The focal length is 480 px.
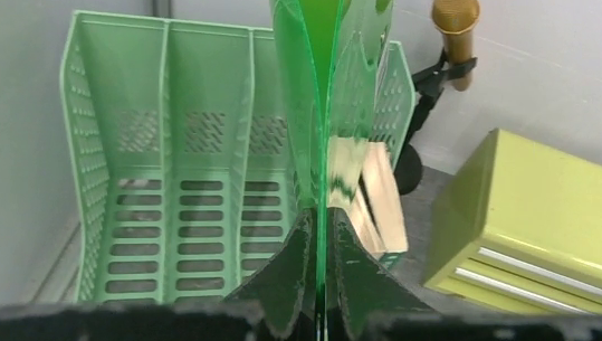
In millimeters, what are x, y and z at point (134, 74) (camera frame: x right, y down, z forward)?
(-176, -102, 520)

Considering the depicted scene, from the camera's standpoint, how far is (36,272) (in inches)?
24.09

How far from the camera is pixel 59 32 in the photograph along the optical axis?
494 mm

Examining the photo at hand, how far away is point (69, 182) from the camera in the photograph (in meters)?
0.629

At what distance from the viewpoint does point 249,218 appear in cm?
67.0

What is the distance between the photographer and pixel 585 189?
0.558 m

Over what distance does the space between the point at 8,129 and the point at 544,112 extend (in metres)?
0.669

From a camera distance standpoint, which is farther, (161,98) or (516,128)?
(516,128)

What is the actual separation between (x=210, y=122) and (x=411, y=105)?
0.254 m

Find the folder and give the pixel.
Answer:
(330, 24)

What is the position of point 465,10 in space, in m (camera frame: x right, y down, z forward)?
(0.162, -0.158, 0.463)

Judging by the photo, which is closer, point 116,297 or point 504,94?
point 116,297

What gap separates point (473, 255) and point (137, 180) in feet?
1.471

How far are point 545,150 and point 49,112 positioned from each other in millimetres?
570

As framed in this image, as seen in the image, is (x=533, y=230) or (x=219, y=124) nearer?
(x=533, y=230)

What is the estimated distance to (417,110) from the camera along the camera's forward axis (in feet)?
2.128

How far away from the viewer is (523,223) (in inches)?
20.78

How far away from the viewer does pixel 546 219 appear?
533mm
